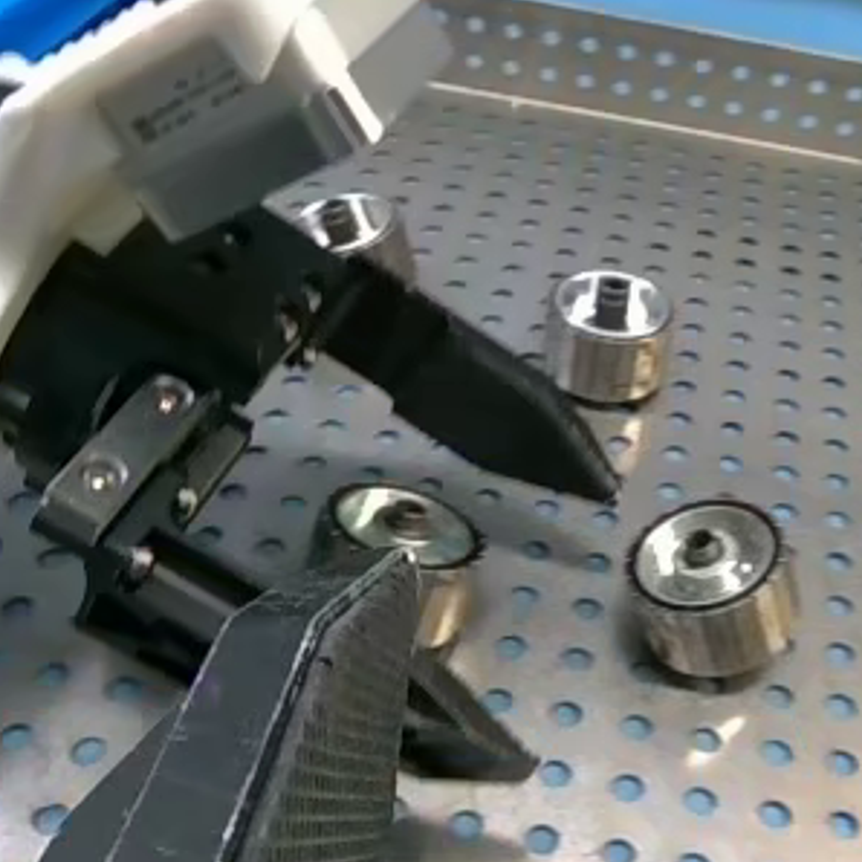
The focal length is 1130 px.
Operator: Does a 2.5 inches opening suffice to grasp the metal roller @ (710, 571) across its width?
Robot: Yes.
